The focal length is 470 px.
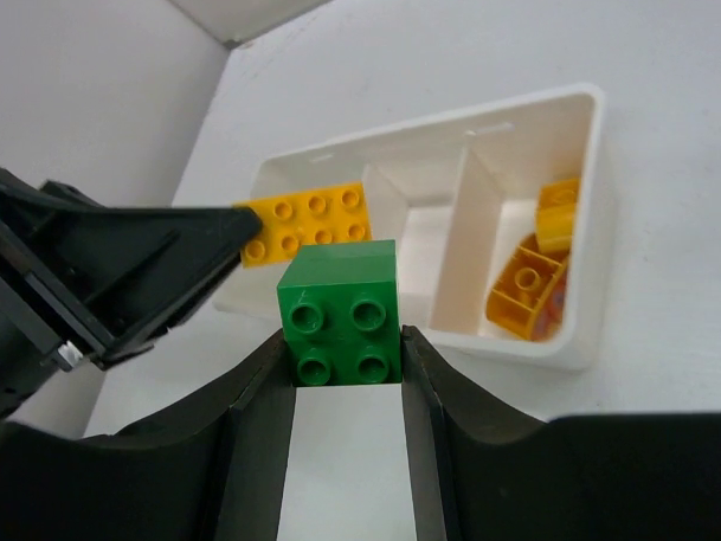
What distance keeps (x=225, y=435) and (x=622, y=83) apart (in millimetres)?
357

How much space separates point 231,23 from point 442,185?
61.8 cm

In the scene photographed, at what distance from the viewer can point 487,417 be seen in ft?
0.251

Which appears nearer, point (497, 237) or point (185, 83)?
point (497, 237)

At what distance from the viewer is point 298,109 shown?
1.935 ft

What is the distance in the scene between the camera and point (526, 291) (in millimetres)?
265

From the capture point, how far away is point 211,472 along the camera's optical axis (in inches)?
2.56

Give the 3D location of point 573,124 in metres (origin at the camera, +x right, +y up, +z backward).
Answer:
(0.117, 0.080, -0.254)

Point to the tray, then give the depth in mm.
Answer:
(586,250), 214 mm

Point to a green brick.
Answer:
(340, 309)

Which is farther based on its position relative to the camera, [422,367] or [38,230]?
[38,230]

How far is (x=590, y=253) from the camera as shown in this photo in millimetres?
222

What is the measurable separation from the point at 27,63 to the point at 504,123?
0.690 metres

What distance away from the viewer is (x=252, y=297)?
41.0 cm

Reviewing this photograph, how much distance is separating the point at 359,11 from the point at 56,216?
502mm

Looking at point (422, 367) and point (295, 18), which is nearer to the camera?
point (422, 367)

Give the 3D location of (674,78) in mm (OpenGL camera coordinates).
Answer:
(204, 125, -300)

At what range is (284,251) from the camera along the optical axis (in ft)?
0.706

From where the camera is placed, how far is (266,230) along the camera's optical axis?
8.51 inches

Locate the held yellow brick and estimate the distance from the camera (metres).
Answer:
(304, 220), 0.219 metres
